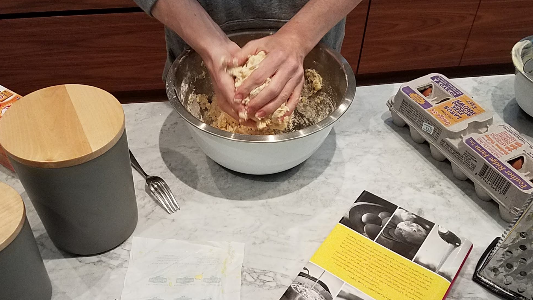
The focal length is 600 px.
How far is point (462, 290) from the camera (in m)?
0.791
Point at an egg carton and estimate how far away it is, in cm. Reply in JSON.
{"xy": [470, 141], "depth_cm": 88.0}
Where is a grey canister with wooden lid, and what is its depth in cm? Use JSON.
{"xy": [74, 165], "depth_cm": 68.7}
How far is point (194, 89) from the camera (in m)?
0.994
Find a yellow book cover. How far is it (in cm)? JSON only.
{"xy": [374, 287], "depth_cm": 75.4}
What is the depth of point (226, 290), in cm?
77.7
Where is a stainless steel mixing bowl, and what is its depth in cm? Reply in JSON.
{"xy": [260, 145], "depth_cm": 82.3}
